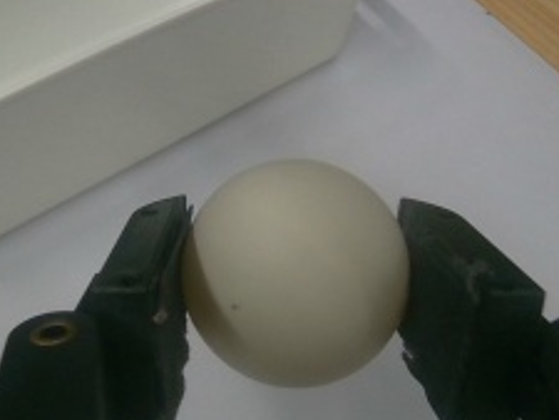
(1) I'd like the distance from the camera to the cream ball at 291,272. Measure in cm. Roughly is fine. Format: JSON
Solution: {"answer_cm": 8}
(2) In terms of distance from the camera, by what margin does the spot at pixel 520,224 exceed the spot at pixel 90,344? Measure in cm. Roughly is fine. Format: JSON
Solution: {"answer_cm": 23}
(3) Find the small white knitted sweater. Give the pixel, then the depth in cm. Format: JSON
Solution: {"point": null, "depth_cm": null}
(4) Estimate the distance between the camera and the spot at pixel 299,120. Measure in cm. Roughly is fine. Format: JSON
Solution: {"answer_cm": 31}
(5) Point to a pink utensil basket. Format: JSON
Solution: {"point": null}
